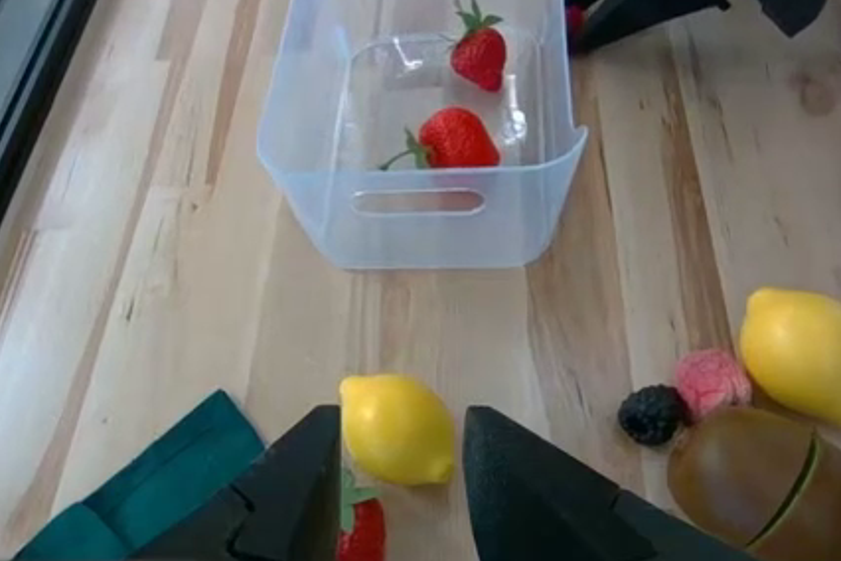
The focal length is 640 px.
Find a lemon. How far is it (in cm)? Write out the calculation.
Pixel: (397, 421)
Opposite edges: (395, 373), (401, 482)
Size in the image = √((401 - 395)² + (482 - 373)²) = 109 px
Actual size ≈ 4.5 cm
Depth = focal length × actual size / size in the image = 640 × 4.5 / 109 = 26.4 cm
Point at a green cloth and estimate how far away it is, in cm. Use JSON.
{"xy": [208, 449], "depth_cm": 30.2}
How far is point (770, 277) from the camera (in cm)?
29.4
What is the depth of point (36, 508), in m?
0.306
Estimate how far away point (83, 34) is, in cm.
48.0
